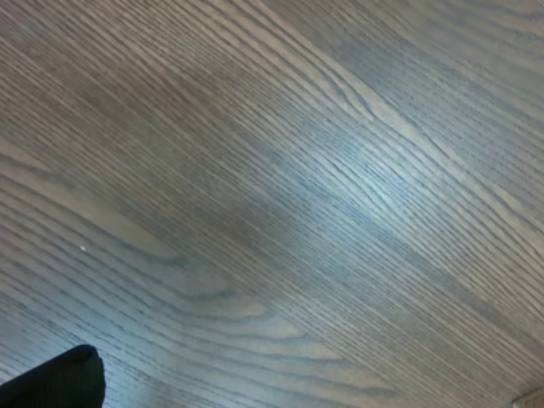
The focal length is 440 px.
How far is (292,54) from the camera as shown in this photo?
0.285 m

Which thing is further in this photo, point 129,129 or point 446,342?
point 446,342

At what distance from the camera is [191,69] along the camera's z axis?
28.3 cm

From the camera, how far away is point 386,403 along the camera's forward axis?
0.306 meters

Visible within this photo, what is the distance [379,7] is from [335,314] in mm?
210

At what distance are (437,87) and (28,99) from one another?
0.259m

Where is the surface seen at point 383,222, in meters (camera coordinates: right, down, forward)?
(0.078, 0.013, 0.296)

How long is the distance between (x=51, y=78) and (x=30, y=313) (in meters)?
0.146

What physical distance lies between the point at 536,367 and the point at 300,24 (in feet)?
1.003

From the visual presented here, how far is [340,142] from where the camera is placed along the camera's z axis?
0.291 m

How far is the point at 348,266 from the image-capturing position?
29.8cm

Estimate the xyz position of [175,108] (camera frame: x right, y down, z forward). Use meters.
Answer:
(-0.059, -0.060, 0.285)

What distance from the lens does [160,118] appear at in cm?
28.5

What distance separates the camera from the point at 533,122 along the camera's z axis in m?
0.295

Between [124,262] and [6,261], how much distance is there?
0.228 ft

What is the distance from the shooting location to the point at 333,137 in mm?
290

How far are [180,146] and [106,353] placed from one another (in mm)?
143

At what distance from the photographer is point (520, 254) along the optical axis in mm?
302

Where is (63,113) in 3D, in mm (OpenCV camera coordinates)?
(-125, -55, 283)
